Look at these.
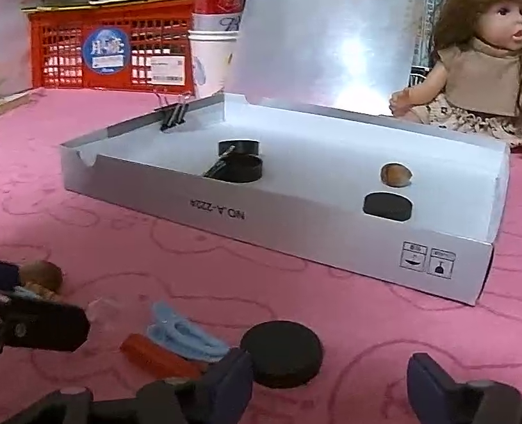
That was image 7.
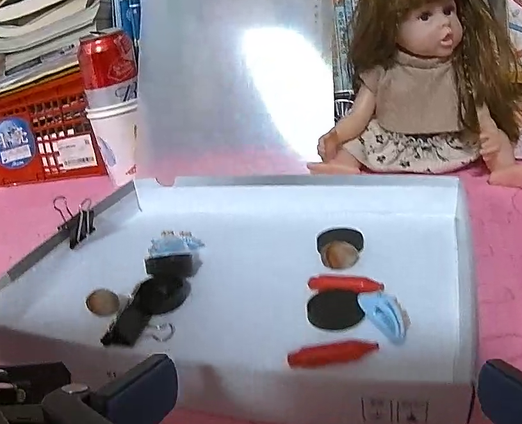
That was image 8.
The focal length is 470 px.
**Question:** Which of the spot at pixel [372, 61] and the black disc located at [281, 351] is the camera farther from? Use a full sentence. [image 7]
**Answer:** Between the black disc located at [281, 351] and the spot at pixel [372, 61], the one that lies farther from the camera is the spot at pixel [372, 61].

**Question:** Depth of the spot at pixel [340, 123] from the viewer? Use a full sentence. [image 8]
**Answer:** From where the picture was taken, the spot at pixel [340, 123] is about 0.481 m away.

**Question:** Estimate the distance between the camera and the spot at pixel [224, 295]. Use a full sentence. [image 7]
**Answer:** From where the picture was taken, the spot at pixel [224, 295] is about 0.229 m away.

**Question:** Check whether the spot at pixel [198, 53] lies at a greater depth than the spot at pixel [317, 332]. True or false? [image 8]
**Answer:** True

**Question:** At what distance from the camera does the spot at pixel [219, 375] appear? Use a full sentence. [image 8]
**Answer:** The spot at pixel [219, 375] appears at a camera distance of 0.193 m.

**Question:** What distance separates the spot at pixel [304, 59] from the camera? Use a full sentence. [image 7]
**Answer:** Measured from the camera, the spot at pixel [304, 59] is 0.571 m away.

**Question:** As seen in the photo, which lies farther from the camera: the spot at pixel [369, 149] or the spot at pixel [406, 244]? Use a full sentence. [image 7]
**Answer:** Checking the spot at pixel [369, 149] against the spot at pixel [406, 244], the farther from the camera turns out to be the spot at pixel [369, 149].

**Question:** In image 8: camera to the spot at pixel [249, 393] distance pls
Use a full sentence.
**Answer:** The spot at pixel [249, 393] lies at roughly 0.192 m from the camera.

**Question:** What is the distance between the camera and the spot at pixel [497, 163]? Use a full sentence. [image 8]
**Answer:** The camera sees the spot at pixel [497, 163] at a depth of 0.409 m.

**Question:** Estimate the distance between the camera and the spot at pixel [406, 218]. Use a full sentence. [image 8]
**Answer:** The z-distance from the camera to the spot at pixel [406, 218] is 0.355 m.

